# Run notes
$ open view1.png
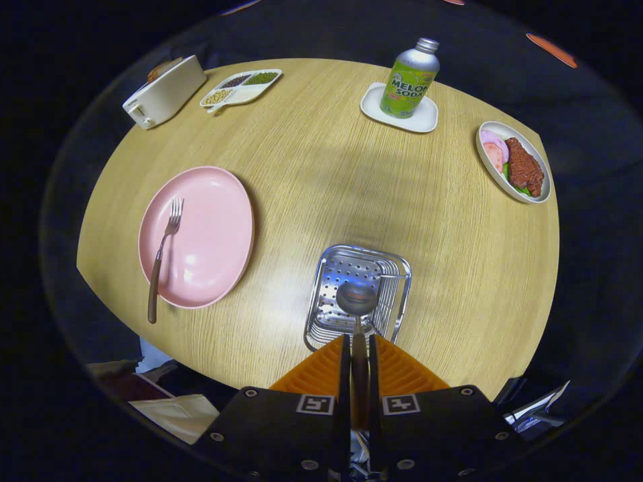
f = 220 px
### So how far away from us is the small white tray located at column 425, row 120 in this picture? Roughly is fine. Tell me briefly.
29 cm.

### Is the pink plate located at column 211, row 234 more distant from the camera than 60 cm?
Nope

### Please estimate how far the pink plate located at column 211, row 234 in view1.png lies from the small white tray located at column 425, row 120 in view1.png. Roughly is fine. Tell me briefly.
I get 39 cm.

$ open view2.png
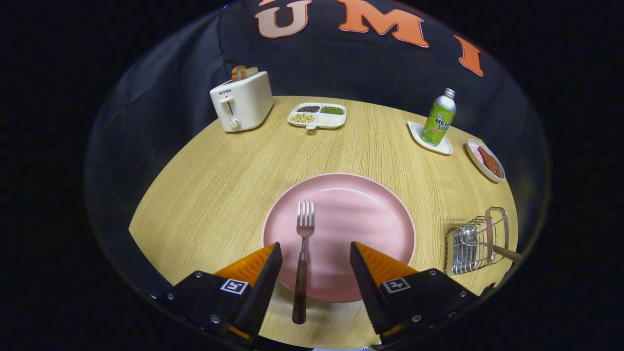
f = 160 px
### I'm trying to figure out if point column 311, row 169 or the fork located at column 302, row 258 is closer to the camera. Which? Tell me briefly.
The closer one is the fork located at column 302, row 258.

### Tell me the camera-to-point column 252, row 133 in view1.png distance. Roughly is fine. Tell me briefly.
31 cm from the camera.

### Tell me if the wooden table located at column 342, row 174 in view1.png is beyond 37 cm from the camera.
Nope

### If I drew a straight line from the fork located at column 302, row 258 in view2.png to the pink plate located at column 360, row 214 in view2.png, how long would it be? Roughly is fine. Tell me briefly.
My estimate is 11 cm.

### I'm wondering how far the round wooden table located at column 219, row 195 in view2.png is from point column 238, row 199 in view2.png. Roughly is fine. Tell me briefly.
That's roughly 4 cm.

